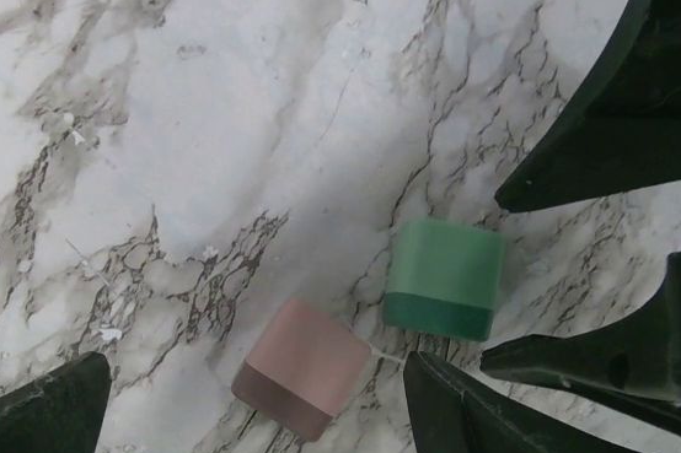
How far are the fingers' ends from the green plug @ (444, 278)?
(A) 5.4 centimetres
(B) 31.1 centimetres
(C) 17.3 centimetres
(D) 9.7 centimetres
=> (D)
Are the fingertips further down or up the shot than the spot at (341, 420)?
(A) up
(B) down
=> (A)
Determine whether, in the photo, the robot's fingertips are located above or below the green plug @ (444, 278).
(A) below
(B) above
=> (A)
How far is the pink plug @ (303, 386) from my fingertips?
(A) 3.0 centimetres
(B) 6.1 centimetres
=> (B)
